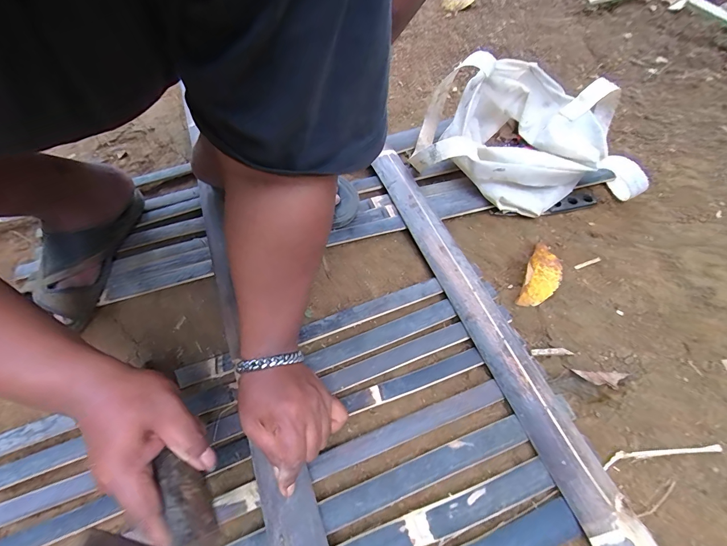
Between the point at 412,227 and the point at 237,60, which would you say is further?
the point at 412,227

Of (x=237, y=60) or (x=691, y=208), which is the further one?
(x=691, y=208)

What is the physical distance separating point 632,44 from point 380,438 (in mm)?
974

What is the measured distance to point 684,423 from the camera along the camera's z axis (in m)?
0.377

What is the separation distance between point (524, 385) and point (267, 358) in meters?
0.279

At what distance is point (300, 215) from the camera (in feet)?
0.870

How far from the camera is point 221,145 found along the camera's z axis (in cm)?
22.3

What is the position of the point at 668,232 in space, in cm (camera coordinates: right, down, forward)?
(44.2, -5.8, 49.7)

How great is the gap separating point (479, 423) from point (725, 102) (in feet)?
2.485

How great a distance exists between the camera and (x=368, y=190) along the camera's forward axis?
0.569 m

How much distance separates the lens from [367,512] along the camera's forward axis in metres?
0.338

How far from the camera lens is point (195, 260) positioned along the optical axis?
1.688 ft

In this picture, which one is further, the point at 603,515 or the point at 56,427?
the point at 56,427

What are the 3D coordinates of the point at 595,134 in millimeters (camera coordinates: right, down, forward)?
(350, -209, 519)

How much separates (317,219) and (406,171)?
33.9 cm

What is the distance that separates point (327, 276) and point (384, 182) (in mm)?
187

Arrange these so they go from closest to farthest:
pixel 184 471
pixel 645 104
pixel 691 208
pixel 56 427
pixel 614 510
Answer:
pixel 184 471, pixel 614 510, pixel 56 427, pixel 691 208, pixel 645 104

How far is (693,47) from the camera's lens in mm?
703

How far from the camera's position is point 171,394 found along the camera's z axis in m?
0.294

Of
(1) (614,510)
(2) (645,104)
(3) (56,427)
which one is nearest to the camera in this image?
(1) (614,510)

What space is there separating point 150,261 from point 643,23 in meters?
1.212

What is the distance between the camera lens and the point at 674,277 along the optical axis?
45.8cm

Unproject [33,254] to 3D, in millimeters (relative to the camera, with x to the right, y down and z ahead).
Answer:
(-546, -31, 570)
